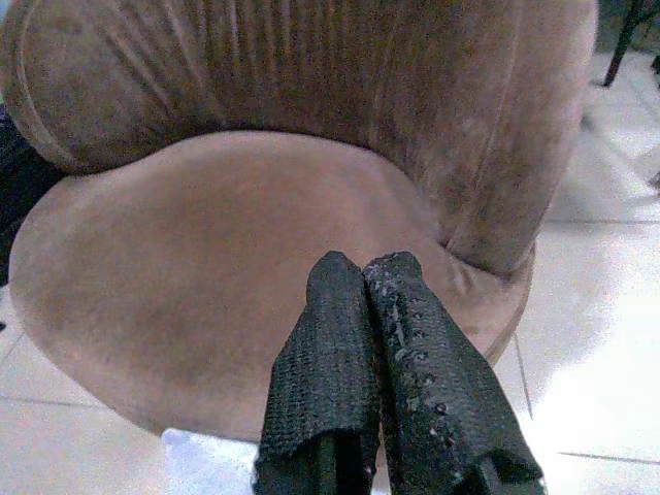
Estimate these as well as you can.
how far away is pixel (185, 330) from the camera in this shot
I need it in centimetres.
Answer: Looks like 48.8 cm.
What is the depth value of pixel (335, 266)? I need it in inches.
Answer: Pixel (335, 266) sits about 3.5 in away.
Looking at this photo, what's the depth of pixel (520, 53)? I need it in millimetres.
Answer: Roughly 405 mm from the viewpoint.
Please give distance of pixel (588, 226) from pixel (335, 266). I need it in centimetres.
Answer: About 113.4 cm apart.
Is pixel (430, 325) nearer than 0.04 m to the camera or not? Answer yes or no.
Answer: No
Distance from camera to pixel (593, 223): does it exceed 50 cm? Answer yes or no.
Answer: Yes
